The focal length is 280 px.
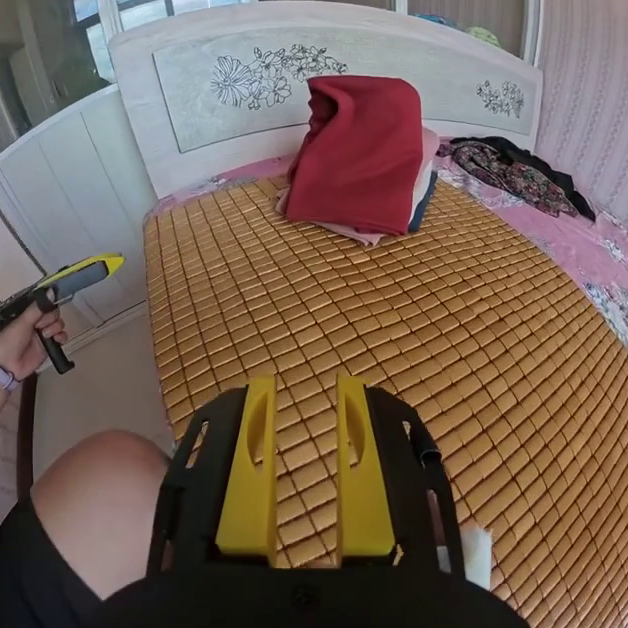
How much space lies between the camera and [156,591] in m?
0.031

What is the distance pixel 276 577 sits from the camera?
37mm

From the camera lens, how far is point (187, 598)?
0.031 meters

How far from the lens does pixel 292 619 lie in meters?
0.029

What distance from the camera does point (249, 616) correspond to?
2.9 cm

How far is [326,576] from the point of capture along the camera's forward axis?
3.8cm

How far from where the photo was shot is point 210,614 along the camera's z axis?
0.029 meters

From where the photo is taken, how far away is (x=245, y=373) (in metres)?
0.342
